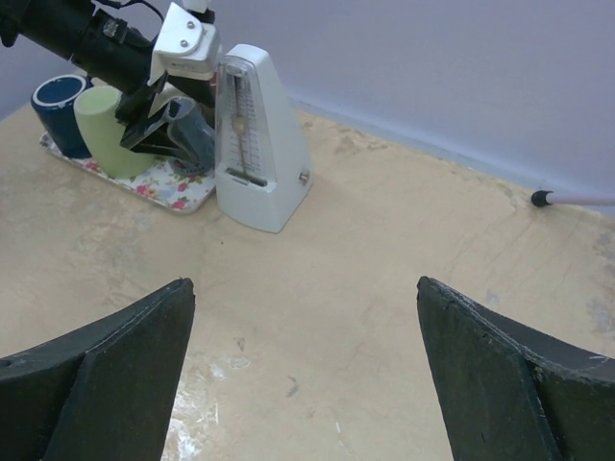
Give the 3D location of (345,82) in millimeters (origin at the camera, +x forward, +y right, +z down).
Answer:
(621, 56, -220)

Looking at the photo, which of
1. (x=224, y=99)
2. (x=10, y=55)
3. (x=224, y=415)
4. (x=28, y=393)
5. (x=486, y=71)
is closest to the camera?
(x=28, y=393)

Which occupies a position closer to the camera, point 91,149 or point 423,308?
point 423,308

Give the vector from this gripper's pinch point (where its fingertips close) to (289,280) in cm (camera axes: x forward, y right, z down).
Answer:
(32.4, -1.8, 2.9)

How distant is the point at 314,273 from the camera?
18.74 inches

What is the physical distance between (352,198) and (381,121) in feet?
0.549

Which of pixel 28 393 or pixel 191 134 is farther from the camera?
pixel 191 134

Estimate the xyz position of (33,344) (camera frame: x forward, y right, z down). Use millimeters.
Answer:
(438, -292, 121)

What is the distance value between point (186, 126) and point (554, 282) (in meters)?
0.465

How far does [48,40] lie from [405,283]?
417 mm

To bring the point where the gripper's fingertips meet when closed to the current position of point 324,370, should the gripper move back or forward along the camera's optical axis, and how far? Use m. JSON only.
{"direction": "forward", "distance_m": 0.261}

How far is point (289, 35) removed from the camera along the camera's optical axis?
617 millimetres

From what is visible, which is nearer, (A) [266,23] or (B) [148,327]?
(B) [148,327]

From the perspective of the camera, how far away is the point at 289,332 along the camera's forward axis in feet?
1.424

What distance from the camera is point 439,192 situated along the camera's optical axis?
541 mm

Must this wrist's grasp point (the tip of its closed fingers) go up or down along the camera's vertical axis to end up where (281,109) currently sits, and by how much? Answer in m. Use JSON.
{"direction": "up", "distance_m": 0.155}

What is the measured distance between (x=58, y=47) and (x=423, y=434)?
47.7 cm

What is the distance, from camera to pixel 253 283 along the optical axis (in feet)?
1.546

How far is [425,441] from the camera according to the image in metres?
0.367

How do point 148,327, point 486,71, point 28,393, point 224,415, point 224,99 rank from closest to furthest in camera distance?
point 28,393 < point 148,327 < point 224,415 < point 224,99 < point 486,71

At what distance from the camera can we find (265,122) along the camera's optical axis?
42.2cm

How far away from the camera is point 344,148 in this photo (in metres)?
0.597

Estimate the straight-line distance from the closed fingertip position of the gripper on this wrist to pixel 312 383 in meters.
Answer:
0.281

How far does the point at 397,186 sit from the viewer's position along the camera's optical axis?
550mm

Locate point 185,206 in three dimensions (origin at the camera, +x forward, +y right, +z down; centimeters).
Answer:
(53.9, -15.7, -3.0)

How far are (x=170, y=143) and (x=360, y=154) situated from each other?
0.263m
